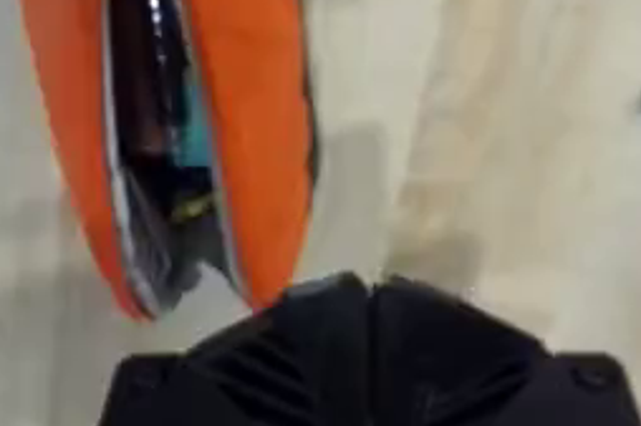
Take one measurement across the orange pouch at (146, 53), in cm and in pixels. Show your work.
Physical size ≈ 8.2 cm
Edge pixels: (37, 67), (300, 35)
Size in pixels = √((300 - 37)² + (67 - 35)²) = 265 px
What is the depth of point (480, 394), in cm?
15.6
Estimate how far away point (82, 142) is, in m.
0.276
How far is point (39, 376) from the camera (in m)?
0.399
